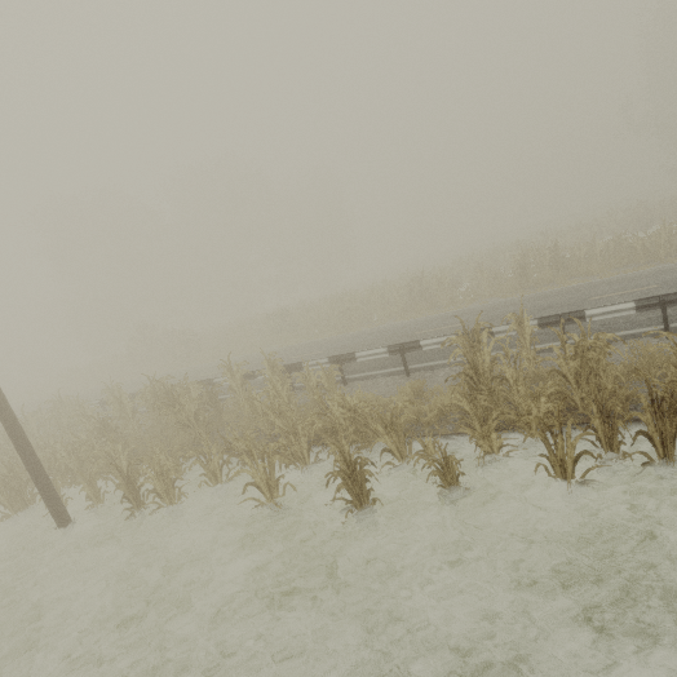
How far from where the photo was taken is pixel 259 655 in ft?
17.1

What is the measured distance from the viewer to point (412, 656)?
4.53 metres

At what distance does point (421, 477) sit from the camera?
780 centimetres

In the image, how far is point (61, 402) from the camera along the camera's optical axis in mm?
16988

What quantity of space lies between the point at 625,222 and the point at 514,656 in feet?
105

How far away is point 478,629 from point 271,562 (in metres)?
3.59

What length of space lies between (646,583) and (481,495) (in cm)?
262

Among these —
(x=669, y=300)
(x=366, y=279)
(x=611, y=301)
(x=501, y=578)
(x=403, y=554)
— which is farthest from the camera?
(x=366, y=279)

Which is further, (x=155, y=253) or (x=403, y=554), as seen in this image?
(x=155, y=253)

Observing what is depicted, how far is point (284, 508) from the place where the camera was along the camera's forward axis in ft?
27.7

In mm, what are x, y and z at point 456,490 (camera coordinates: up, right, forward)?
(-2403, 1883, 6400)

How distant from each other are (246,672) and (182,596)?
225 cm

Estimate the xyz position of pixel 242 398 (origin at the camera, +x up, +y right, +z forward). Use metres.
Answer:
(-1.81, -2.84, 12.49)

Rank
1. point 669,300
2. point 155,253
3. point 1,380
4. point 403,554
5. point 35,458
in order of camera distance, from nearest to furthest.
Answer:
point 403,554 < point 669,300 < point 35,458 < point 155,253 < point 1,380

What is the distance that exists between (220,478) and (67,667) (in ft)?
12.3

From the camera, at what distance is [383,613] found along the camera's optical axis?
5221 millimetres

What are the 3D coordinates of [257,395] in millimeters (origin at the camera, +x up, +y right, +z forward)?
(-1361, -1869, 9799)

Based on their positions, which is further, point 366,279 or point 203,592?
point 366,279

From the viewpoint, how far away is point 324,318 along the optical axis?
80.0 feet

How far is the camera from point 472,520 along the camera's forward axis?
20.8ft

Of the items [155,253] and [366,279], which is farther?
[366,279]

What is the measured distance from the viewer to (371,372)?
12.6 metres
